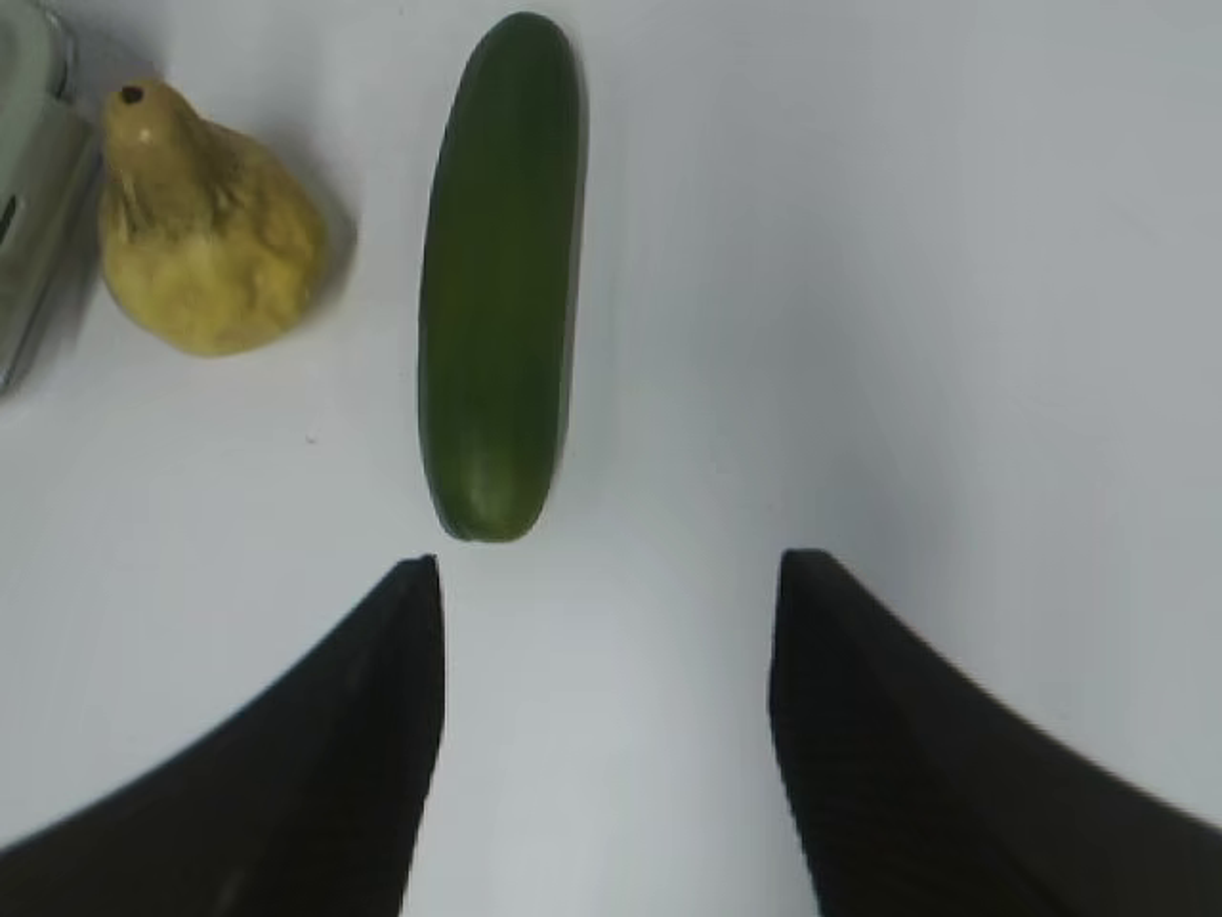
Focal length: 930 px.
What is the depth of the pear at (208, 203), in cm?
28.6
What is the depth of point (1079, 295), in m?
0.318
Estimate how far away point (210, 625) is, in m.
0.316
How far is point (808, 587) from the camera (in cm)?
10.4
